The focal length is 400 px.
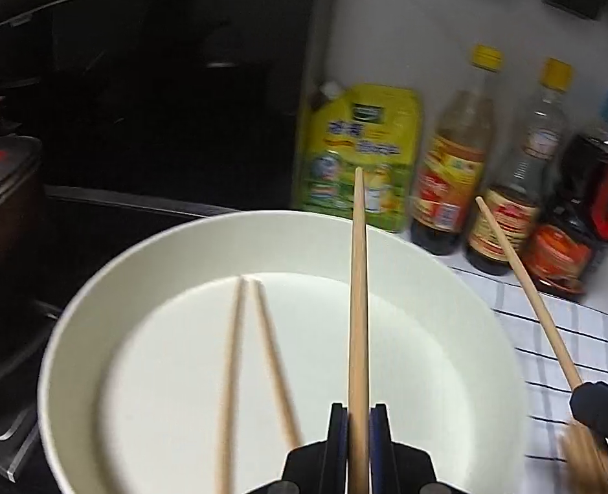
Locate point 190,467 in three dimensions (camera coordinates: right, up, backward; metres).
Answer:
(-0.072, -0.127, -0.203)

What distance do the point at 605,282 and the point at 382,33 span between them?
450 millimetres

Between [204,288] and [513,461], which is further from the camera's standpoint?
[204,288]

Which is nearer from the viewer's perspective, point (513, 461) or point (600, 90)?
point (513, 461)

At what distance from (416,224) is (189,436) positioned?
34.0cm

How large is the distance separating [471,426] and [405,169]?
314mm

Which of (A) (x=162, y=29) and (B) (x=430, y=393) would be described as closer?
(B) (x=430, y=393)

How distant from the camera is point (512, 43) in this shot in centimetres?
36.7

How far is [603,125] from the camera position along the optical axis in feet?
1.044

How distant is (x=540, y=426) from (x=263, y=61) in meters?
0.432

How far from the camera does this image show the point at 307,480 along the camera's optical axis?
78mm

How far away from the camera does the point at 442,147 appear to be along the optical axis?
391mm

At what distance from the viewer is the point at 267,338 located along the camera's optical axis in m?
0.289

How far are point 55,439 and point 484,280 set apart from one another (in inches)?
15.32

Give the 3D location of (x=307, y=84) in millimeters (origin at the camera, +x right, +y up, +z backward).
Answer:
(0, 175, -401)

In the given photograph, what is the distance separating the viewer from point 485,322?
25.0cm

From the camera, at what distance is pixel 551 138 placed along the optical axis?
335 mm

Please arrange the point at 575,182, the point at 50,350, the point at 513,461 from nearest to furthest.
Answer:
the point at 513,461 < the point at 50,350 < the point at 575,182

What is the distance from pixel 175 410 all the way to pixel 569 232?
16.08 inches

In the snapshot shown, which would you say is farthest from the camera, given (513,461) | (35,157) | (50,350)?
(35,157)

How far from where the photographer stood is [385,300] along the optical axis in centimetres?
33.4

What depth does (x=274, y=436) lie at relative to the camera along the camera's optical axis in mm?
223

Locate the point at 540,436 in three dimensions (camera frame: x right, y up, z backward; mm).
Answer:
(189, -147, -249)
